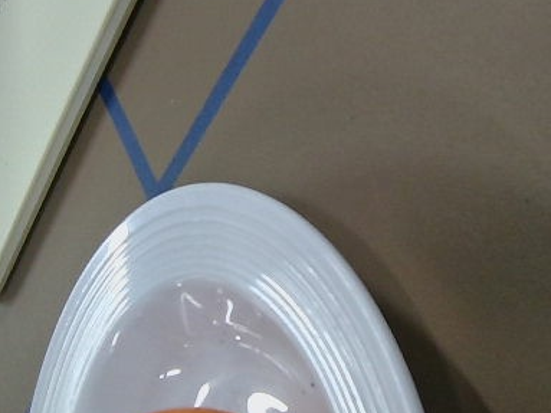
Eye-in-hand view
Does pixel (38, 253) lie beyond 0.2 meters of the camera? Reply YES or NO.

YES

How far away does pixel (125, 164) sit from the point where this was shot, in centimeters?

32.5

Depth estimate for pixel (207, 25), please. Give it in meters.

0.283

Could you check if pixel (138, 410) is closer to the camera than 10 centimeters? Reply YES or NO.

NO

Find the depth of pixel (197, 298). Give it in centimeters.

21.0

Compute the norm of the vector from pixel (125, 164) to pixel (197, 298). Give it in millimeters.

133

